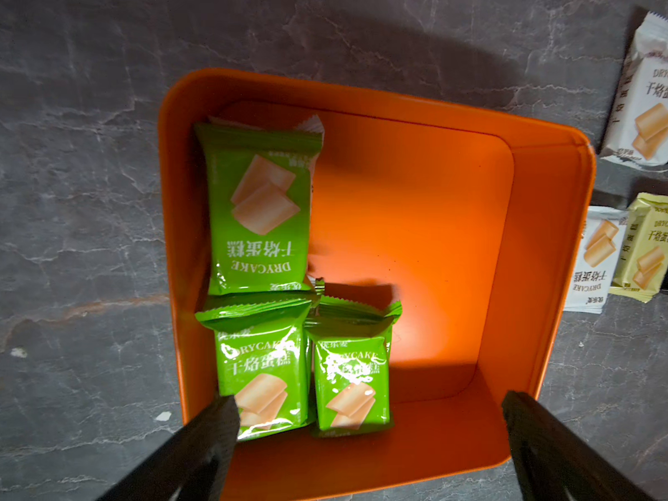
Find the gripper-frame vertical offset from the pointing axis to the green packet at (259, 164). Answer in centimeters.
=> In the gripper's frame, the vertical correction needed to align with the green packet at (259, 164) is 6.3 cm up.
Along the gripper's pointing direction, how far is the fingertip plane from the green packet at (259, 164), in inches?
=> About 2.6 in, forward only.
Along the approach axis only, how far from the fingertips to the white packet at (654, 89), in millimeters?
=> Roughly 145 mm.
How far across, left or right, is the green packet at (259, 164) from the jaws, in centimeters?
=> Roughly 5.0 cm to the left for the green packet at (259, 164).
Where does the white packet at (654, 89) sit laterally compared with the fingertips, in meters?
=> Around 0.185 m to the right.
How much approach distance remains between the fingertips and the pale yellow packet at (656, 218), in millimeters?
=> Close to 137 mm.
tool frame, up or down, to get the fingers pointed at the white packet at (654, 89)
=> In the gripper's frame, the vertical direction toward the white packet at (654, 89) is up.
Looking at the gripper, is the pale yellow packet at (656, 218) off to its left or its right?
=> Easy: right.
